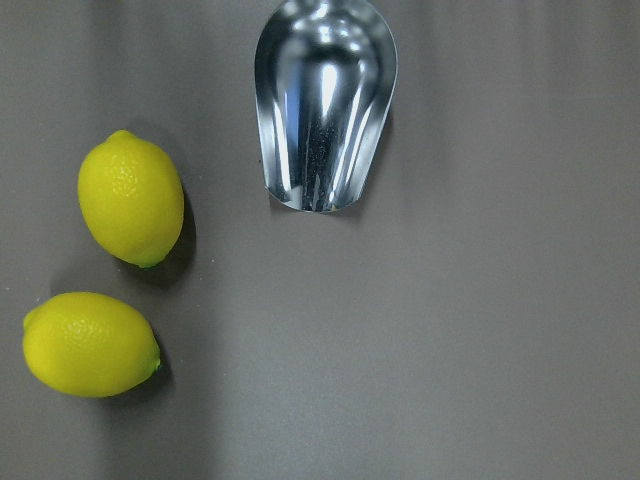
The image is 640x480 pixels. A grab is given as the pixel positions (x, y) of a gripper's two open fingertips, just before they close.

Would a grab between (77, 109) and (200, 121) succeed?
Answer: No

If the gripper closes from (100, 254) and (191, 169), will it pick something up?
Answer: Yes

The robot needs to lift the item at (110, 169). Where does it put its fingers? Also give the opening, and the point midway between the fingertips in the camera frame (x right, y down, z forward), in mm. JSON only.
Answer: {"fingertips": [[73, 189], [197, 194]], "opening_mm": 85, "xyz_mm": [-128, -32, 319]}

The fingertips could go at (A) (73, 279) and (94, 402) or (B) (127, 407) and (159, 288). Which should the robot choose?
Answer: A

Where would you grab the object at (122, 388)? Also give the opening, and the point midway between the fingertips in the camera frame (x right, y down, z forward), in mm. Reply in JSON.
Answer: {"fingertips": [[64, 286], [129, 395]], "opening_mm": 90, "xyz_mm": [-159, 73, 327]}

